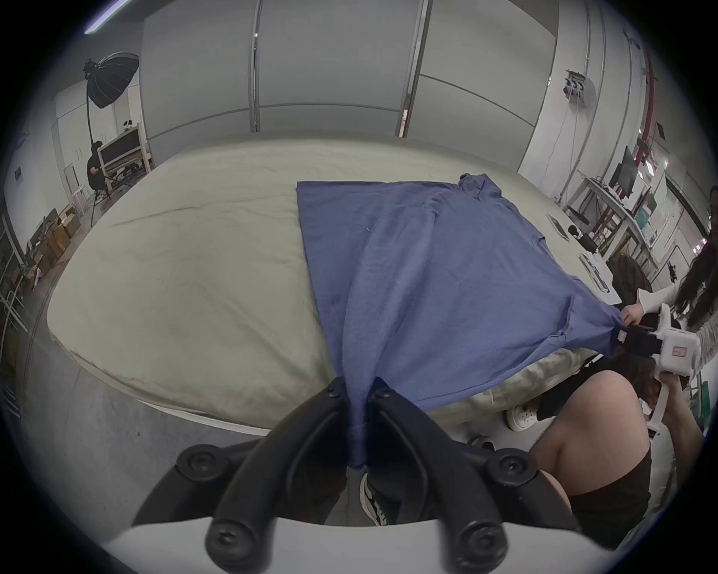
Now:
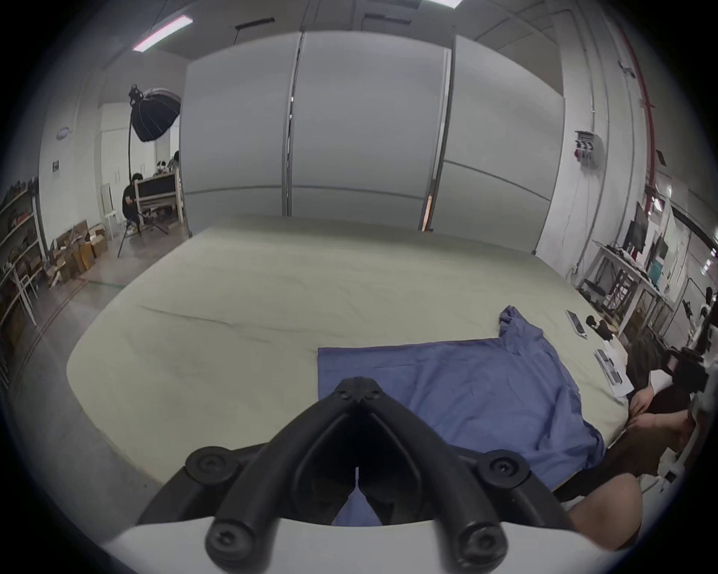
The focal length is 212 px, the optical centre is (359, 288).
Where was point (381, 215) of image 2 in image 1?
[354, 128]
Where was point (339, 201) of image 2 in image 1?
[309, 117]
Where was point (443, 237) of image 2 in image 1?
[418, 142]
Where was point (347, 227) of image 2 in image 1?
[318, 132]
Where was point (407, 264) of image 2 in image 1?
[378, 153]
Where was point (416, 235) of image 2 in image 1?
[390, 138]
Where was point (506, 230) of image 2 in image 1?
[487, 148]
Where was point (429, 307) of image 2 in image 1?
[401, 181]
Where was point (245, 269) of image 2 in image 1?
[212, 169]
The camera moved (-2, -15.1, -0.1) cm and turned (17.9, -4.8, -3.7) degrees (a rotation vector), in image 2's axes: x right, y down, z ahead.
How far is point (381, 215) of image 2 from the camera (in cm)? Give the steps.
Same point in image 1: (354, 128)
Lens distortion: too large to triangulate
Estimated depth ≈ 145.9 cm
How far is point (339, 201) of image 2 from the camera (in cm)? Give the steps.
Same point in image 1: (309, 117)
Lens distortion: too large to triangulate
Estimated depth ≈ 140.2 cm
